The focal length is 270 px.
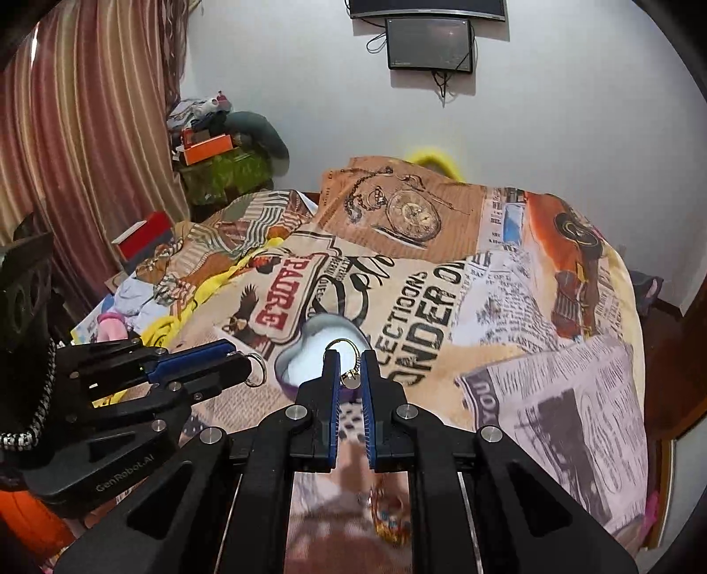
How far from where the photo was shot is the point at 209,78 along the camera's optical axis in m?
1.335

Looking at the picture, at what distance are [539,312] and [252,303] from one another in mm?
395

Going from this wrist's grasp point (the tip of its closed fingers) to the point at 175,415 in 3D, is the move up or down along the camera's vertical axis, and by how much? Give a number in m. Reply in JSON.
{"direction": "down", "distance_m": 0.019}

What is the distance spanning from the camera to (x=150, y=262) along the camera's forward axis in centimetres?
78.0

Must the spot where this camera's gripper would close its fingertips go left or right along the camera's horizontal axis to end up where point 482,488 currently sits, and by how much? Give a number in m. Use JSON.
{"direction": "right", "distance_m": 0.036}

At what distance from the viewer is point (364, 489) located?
0.158 m

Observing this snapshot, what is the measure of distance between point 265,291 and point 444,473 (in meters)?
0.339

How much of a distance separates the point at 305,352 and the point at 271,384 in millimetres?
51

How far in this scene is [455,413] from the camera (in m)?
0.199

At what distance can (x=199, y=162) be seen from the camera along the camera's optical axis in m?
1.268

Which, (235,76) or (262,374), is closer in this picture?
(262,374)

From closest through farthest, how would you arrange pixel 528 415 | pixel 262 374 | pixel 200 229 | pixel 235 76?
pixel 528 415, pixel 262 374, pixel 200 229, pixel 235 76

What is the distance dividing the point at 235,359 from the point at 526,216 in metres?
0.722

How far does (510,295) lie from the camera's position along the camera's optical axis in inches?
12.53

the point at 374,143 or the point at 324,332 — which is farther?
the point at 374,143

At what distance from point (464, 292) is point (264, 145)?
155.1 centimetres

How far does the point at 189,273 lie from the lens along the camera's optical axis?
732 millimetres

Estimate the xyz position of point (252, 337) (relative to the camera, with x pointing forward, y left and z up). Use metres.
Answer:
(0.313, 0.111, -0.054)

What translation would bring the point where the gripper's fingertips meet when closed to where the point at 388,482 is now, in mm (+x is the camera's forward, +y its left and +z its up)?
(31, -31, -101)

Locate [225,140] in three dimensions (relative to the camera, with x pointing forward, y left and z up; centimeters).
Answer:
(122.3, 64.9, 82.6)

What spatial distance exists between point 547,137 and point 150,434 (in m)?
1.511

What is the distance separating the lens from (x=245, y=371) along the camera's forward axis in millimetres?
144

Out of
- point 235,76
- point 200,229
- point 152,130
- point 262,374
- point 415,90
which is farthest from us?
point 235,76

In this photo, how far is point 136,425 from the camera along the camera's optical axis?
3.18 inches

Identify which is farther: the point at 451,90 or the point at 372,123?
the point at 372,123

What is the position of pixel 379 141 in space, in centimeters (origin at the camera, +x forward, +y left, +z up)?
(129.1, -18.5, 79.9)

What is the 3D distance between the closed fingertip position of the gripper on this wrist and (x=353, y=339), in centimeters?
15.7
